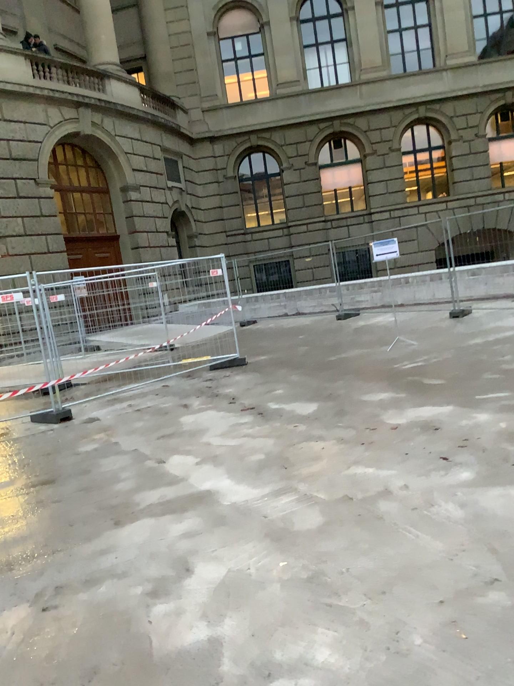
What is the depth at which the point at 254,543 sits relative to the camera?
3.08 meters

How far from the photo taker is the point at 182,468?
459 centimetres

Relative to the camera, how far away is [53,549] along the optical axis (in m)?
3.42

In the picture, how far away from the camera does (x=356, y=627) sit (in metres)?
2.22

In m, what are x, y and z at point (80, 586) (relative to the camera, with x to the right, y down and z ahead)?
(-0.90, 1.28, 2.90)

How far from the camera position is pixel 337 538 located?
300 centimetres

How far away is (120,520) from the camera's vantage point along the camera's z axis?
3.70 metres

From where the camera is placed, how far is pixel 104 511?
153 inches

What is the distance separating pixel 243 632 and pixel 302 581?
1.39ft

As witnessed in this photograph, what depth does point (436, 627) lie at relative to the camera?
84.5 inches

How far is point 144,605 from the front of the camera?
2.61 metres

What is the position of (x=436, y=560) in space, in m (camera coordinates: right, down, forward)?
(0.83, 1.04, 2.62)

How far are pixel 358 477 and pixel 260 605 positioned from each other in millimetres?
1525

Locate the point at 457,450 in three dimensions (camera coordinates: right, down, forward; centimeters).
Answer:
(142, 81, 400)
